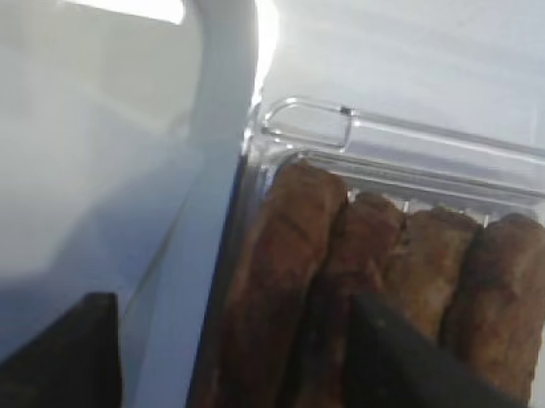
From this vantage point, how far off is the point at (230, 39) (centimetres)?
17.8 centimetres
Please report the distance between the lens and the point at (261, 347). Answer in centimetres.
12.8 centimetres
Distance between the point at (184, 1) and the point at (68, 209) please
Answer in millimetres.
67 millimetres
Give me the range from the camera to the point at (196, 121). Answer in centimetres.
18.6 centimetres
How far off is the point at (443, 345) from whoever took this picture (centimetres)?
16.7 centimetres
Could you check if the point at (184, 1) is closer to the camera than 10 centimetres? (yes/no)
No
